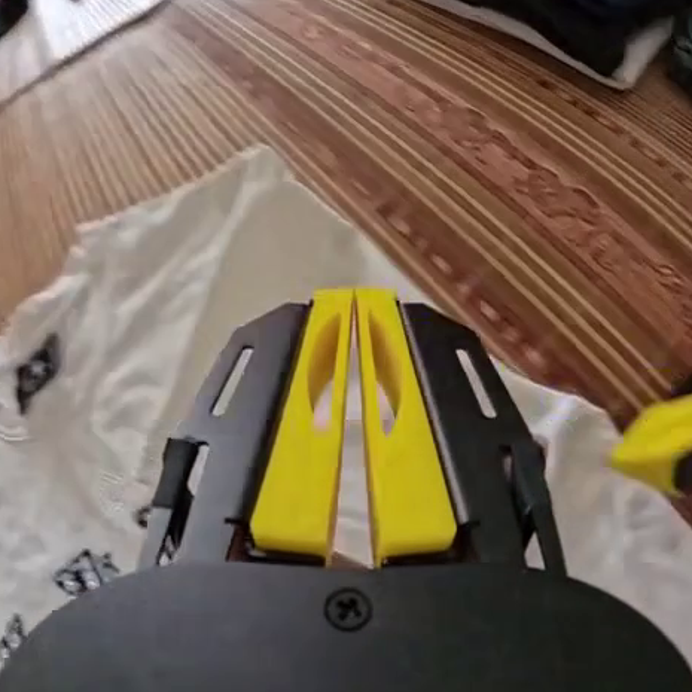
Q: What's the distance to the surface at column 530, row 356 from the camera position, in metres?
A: 0.298 metres
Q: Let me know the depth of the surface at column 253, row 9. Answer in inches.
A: 17.7 inches
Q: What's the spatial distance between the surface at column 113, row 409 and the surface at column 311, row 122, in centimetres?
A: 33.1 centimetres
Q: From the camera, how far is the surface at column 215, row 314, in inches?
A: 12.9 inches
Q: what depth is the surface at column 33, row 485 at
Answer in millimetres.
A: 294 millimetres
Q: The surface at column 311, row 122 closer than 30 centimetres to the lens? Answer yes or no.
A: No
